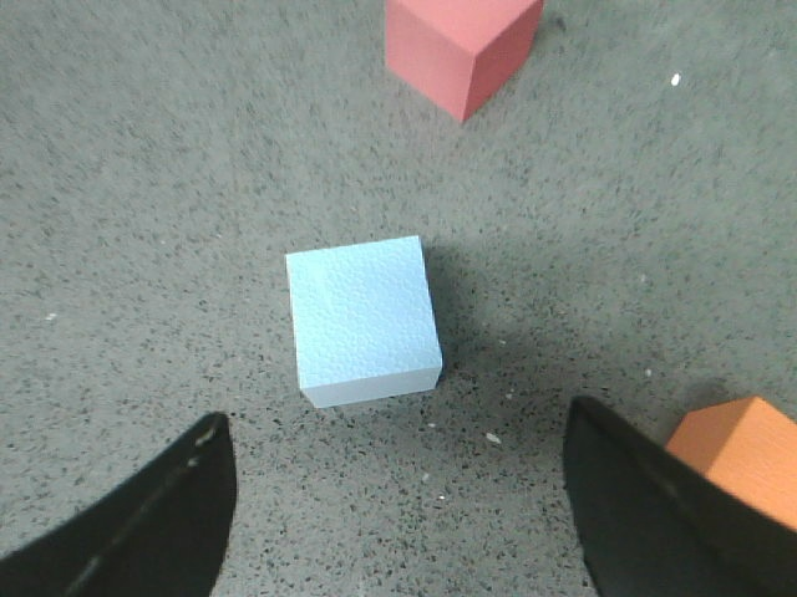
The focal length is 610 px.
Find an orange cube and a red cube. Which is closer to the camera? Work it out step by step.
Orange cube: pixel (735, 459), depth: about 23.9 cm
Red cube: pixel (460, 47), depth: about 31.0 cm
Comparison: 23.9 < 31.0
Answer: orange cube
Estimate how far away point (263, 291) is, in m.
0.327
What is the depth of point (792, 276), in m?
0.332
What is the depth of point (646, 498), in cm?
8.2
